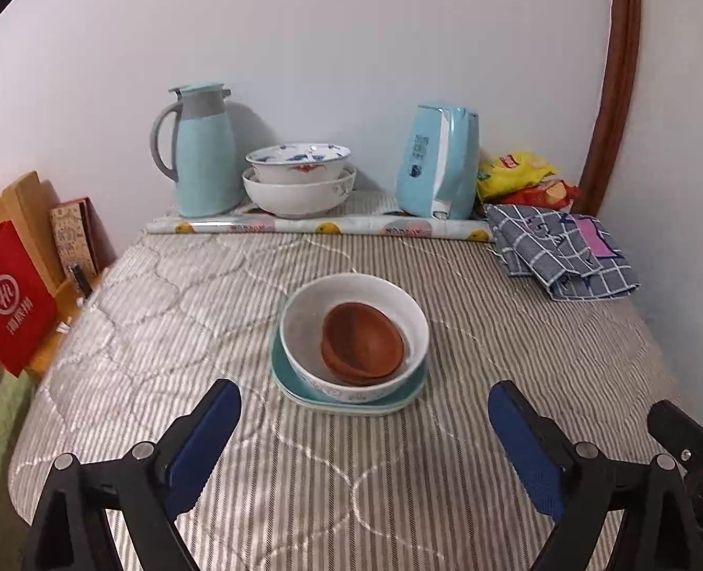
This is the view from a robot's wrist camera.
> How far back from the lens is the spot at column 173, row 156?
46.9 cm or so.
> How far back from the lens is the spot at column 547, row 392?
29.1 cm or so.
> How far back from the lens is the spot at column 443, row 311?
38.1 cm or so.
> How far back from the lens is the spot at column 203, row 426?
8.1 cm or so.
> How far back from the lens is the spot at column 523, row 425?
8.0 cm or so.
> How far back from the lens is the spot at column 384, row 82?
52.3 cm or so.
